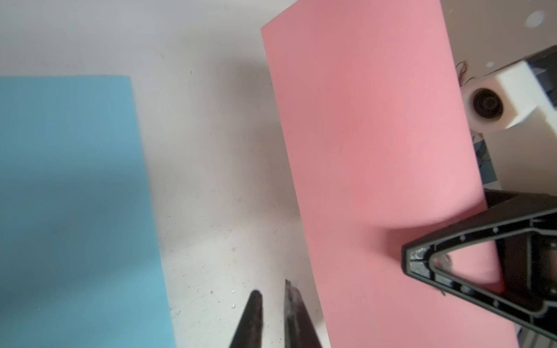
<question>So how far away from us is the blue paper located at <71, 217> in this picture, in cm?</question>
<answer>The camera is 18.9 cm from the blue paper located at <71, 217>.</answer>
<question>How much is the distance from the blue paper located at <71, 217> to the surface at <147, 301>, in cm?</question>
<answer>Approximately 9.2 cm.</answer>
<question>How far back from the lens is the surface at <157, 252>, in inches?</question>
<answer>8.2 in or so.</answer>
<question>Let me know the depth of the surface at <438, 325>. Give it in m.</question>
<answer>About 0.138 m.</answer>
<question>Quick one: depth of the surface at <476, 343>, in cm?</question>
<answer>Maybe 13.5 cm.</answer>
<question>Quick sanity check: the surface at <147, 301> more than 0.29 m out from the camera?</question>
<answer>Nope</answer>
